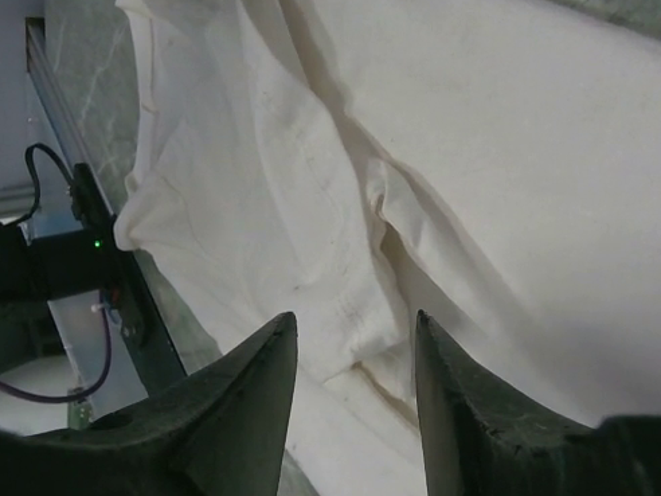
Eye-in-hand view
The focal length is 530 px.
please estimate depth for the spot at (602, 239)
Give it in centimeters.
Around 13.7 cm
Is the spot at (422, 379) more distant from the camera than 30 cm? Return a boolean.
False
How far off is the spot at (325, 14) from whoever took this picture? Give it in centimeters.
Around 20.6 cm
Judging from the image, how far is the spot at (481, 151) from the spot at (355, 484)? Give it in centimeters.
Around 19.8 cm
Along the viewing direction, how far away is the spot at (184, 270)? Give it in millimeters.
Around 386 mm
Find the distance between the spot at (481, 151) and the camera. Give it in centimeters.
Around 16.2 cm
